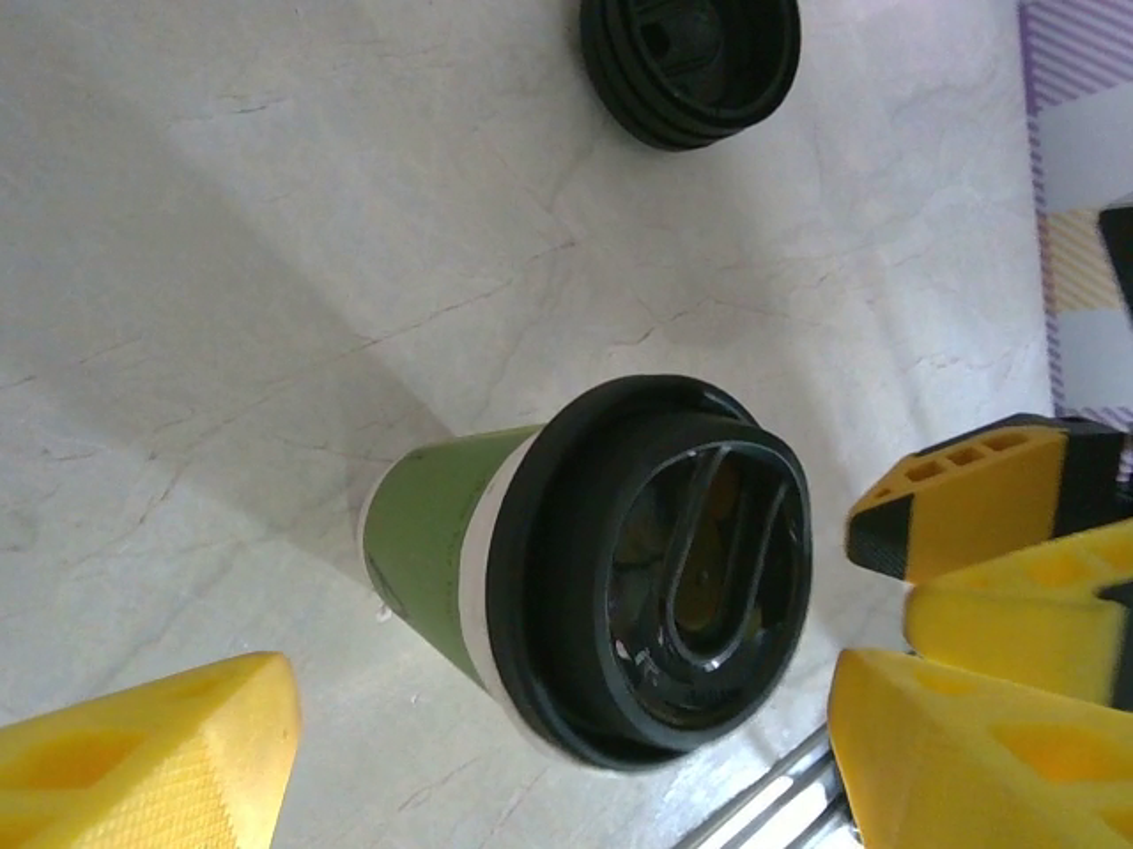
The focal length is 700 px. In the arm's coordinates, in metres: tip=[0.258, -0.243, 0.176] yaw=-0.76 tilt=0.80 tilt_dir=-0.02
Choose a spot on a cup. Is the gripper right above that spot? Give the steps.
Cup: at (441, 550)
Going straight down, the gripper lands at: (259, 560)
Error right in the image ~ 0.022 m
Error up in the image ~ 0.010 m
Image right, in the arm's axes = (cos(yaw), sin(yaw)) = (cos(-0.76), sin(-0.76)) = (0.725, -0.689)
Image up, in the arm's axes = (-sin(yaw), cos(yaw)) = (0.689, 0.725)
Move = error right * image right + error up * image up = 0.022 * (0.725, -0.689) + 0.010 * (0.689, 0.725) = (0.023, -0.008) m
New position = tip + move = (0.258, -0.243) + (0.023, -0.008) = (0.281, -0.251) m
Length of the move = sqrt(0.023**2 + (-0.008)**2) = 0.024 m
Lined up (within 0.02 m)? 0.024 >= 0.02, so no
